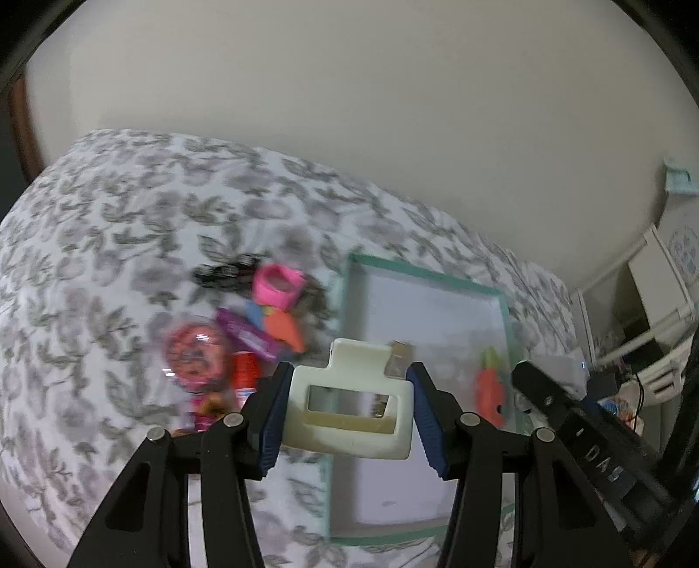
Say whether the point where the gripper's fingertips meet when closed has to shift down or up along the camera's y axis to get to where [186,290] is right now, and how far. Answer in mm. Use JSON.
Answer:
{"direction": "up", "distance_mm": 45}

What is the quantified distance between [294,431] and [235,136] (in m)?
0.508

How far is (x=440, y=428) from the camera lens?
0.073 m

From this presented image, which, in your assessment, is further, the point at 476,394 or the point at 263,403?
the point at 476,394

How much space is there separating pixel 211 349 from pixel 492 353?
0.312m

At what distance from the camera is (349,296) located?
0.297 m

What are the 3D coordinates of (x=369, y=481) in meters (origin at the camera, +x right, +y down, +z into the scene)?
(0.020, 0.169, 0.208)

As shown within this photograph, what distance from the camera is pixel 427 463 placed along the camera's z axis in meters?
0.227

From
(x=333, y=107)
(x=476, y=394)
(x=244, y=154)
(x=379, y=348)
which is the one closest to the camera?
(x=379, y=348)

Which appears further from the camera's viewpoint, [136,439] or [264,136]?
[264,136]

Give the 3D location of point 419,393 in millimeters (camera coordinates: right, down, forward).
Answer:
(28, 36, 96)

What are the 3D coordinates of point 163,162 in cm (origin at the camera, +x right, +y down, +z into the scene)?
(-31.4, -23.5, 33.3)

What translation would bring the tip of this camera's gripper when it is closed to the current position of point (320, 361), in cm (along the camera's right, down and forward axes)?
(-2.7, 2.6, 12.6)

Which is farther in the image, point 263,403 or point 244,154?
point 244,154

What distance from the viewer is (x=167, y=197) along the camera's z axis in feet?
0.989

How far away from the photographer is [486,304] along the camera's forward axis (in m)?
0.350

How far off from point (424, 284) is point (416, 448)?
0.645ft

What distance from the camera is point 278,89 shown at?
32.6cm

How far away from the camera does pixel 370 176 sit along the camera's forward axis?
42.3 cm

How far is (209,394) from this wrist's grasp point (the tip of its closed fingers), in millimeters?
144

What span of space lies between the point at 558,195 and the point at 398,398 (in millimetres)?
493

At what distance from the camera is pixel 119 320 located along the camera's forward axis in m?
0.210

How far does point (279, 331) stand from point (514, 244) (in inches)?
18.65

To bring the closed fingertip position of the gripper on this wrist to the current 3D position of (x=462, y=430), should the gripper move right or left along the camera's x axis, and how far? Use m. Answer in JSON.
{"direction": "right", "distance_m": 0.035}

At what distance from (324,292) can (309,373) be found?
0.196 m

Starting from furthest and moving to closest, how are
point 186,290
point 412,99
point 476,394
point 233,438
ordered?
point 412,99, point 476,394, point 186,290, point 233,438

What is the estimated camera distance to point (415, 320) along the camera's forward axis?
30.5cm
